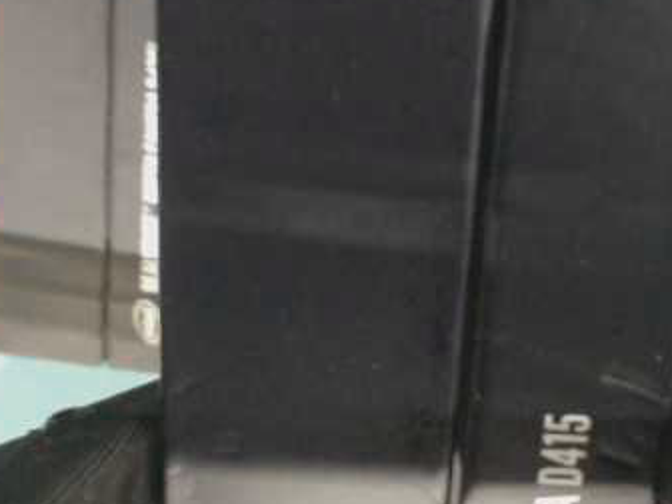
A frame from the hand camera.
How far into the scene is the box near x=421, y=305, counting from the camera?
Estimated at 123 millimetres.
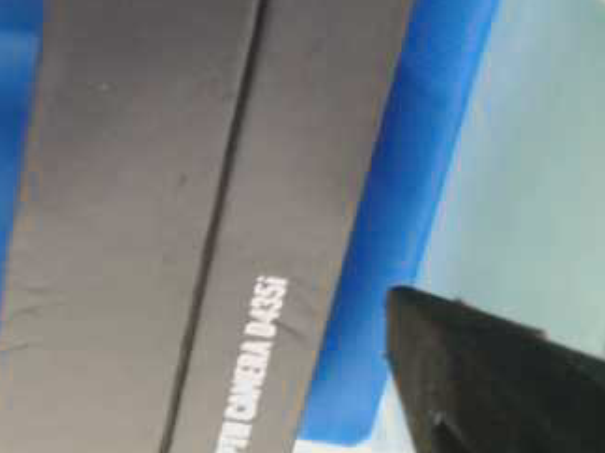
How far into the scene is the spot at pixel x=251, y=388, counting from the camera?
Estimated at 198 millimetres.
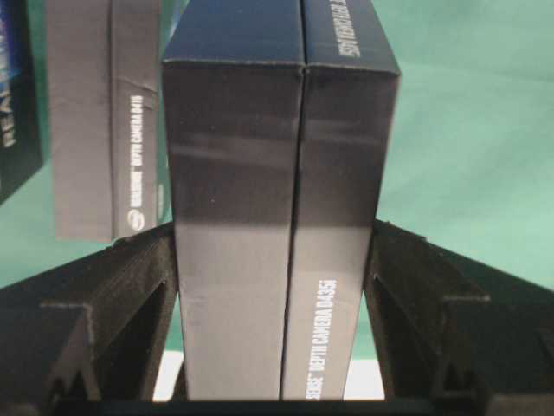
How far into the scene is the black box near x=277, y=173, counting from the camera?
Estimated at 117 millimetres.
